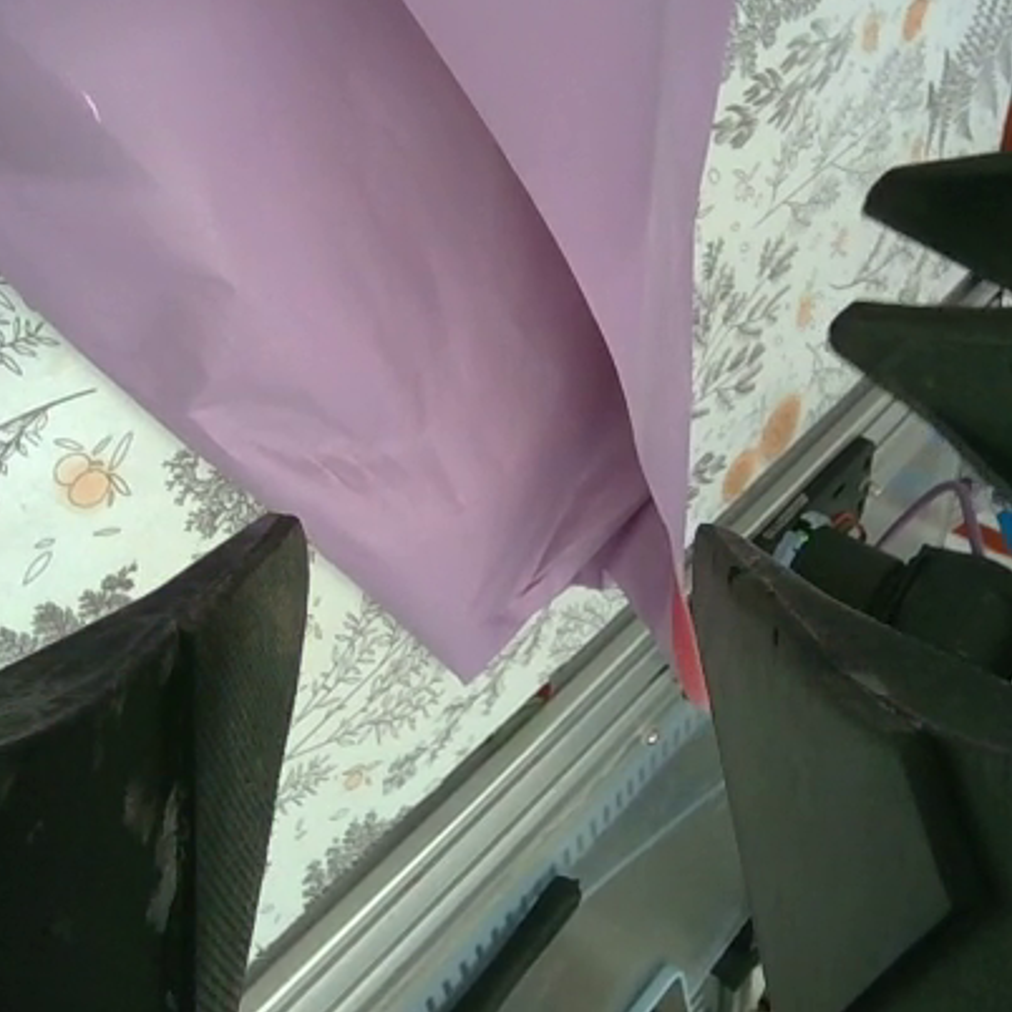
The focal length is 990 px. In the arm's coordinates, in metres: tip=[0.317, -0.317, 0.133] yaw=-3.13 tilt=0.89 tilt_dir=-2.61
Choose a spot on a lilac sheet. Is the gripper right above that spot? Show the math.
Lilac sheet: pixel (159, 3)
Going straight down, the gripper lands at: (144, 349)
Error right in the picture: about 0.013 m
Error up in the picture: about 0.070 m
Picture right, in the arm's axes = (cos(yaw), sin(yaw)) = (cos(-3.13), sin(-3.13)) = (-1.000, -0.012)
Picture up, in the arm's axes = (-sin(yaw), cos(yaw)) = (0.012, -1.000)
Move = error right * picture right + error up * picture up = 0.013 * (-1.000, -0.012) + 0.070 * (0.012, -1.000) = (-0.012, -0.070) m
New position = tip + move = (0.317, -0.317) + (-0.012, -0.070) = (0.305, -0.387) m
Distance to move = sqrt((-0.012)^2 + (-0.070)^2) = 0.071 m
Lined up (within 0.02 m)? 0.071 >= 0.02, so no
